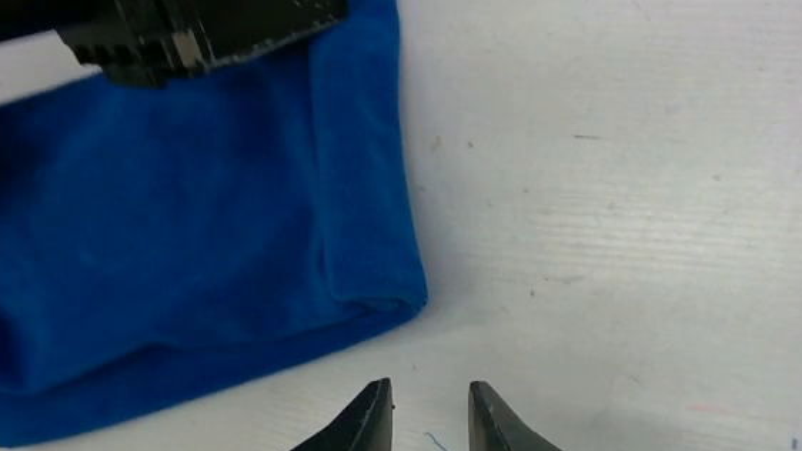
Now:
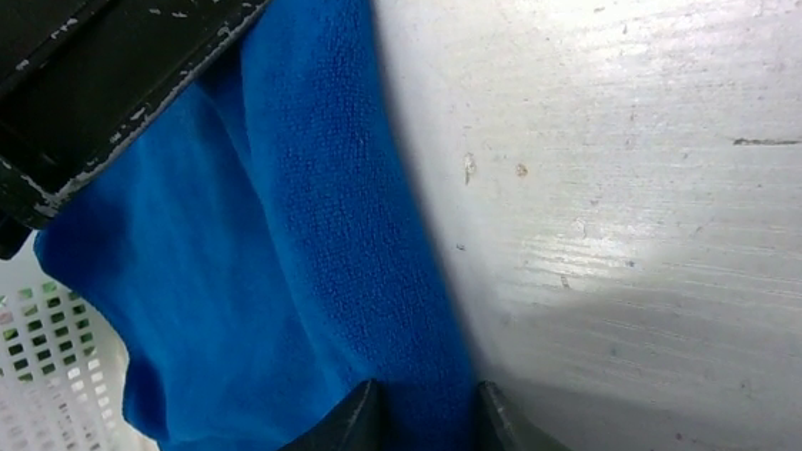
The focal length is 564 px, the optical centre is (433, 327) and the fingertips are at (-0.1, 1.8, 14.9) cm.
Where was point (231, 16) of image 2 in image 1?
[321, 17]
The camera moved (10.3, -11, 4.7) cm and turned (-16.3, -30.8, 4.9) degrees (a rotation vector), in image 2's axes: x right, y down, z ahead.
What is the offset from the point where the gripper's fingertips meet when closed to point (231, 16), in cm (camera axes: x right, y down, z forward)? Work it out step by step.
Same point in image 1: (321, 17)
Lens distortion: small
Without the rotation = (321, 17) rotated by (16.3, 30.8, -4.9) degrees = (603, -255)
Disparity in x = 603 - 231 = 372 px
Pixels from centre = 603 - 433 = 170 px
Depth = (focal length * move right - pixels from centre * move ahead) / disparity = (564 * 10.3 - 170 * 4.7) / 372 = (5809.2 - 799) / 372 = 5010.2 / 372 = 13.5 cm
Right of the camera ~ -4.9 cm
Down from the camera ~ -7.6 cm
From the fingertips = (right, down, depth) - fingertips = (-4.9, -7.6, 13.5) - (-0.1, 1.8, 14.9) = (-4.8, -9.4, -1.4) cm
If I closed now, would that point be between the fingertips? no
